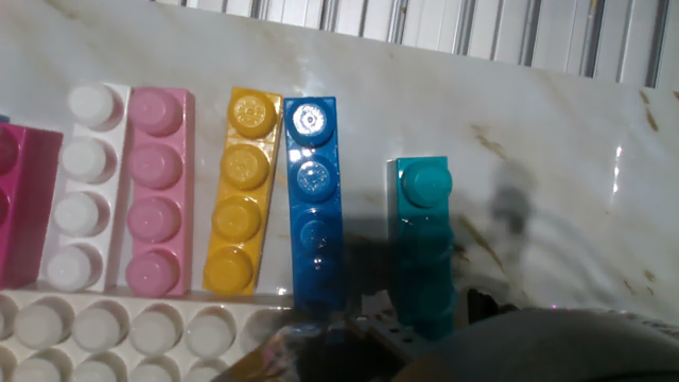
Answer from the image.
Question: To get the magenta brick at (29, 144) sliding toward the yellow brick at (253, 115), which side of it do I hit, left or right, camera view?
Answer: Left

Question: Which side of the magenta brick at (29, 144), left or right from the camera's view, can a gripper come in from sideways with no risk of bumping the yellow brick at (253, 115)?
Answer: Left

